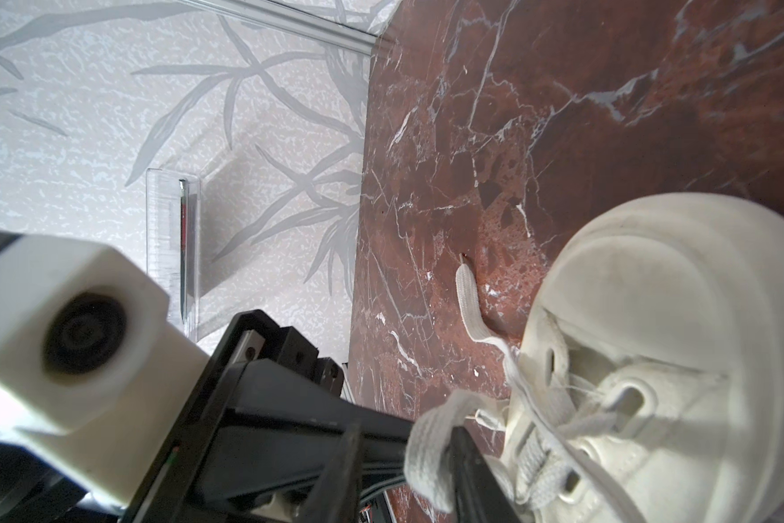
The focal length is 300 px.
Does the shoe lie left or right of the jaws? Answer in JSON.
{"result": "right"}
In the wrist-mounted camera's picture, how far above or below the tool's aim does the shoe appear in cm? Answer in JSON. Count down as positive.
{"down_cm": -1.8}
